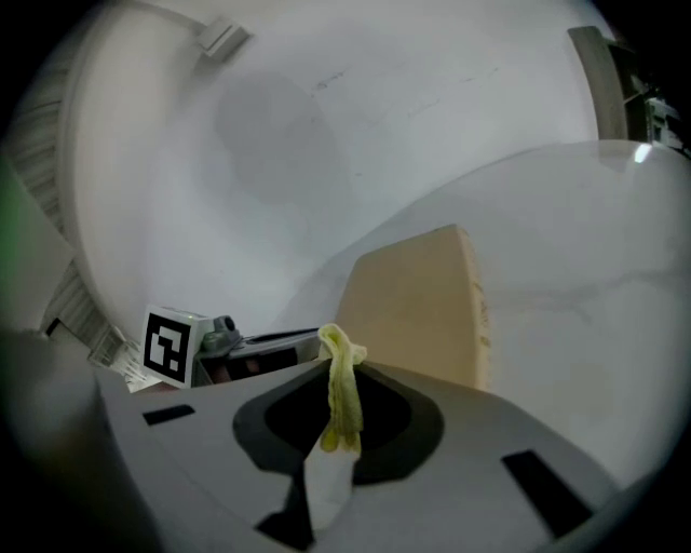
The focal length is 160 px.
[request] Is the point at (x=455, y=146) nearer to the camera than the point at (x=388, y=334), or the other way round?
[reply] It looks like the point at (x=388, y=334) is nearer.
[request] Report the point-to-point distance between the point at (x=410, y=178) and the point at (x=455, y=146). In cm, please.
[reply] 13.0 centimetres or so.
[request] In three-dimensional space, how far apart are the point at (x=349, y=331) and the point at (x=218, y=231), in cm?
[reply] About 45.1 centimetres, straight-line.
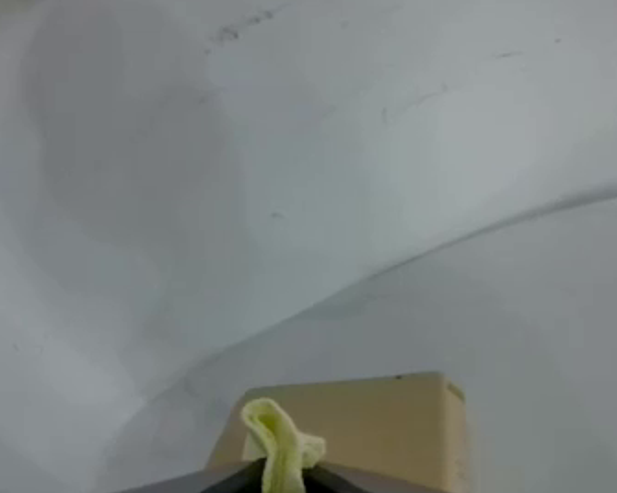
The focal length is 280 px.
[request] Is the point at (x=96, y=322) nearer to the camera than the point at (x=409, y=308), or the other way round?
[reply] It looks like the point at (x=409, y=308) is nearer.
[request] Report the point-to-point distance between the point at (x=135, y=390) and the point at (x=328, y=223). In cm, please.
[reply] 40.5 centimetres or so.
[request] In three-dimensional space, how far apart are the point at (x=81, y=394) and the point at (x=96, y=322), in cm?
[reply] About 18.4 centimetres, straight-line.
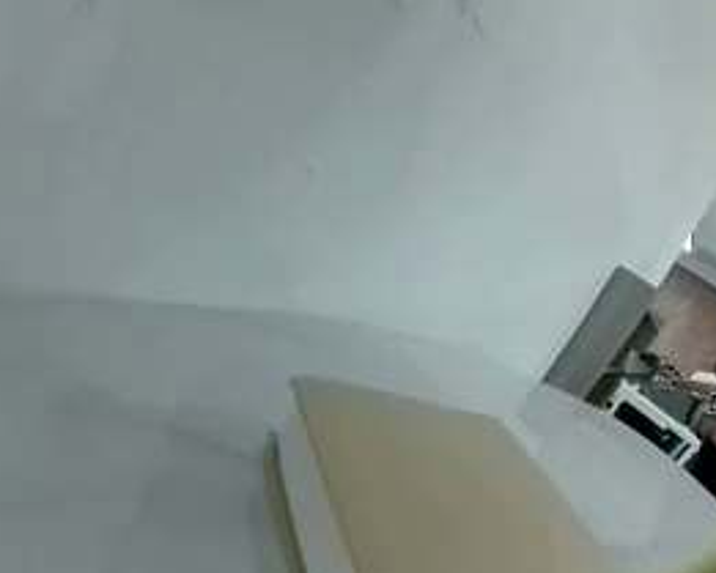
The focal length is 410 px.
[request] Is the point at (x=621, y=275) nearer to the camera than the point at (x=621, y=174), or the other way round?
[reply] It looks like the point at (x=621, y=174) is nearer.
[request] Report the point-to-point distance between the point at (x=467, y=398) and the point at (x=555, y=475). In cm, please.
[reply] 11.7 centimetres or so.
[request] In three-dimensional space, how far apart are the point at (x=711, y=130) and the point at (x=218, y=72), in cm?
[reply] About 146.5 centimetres, straight-line.
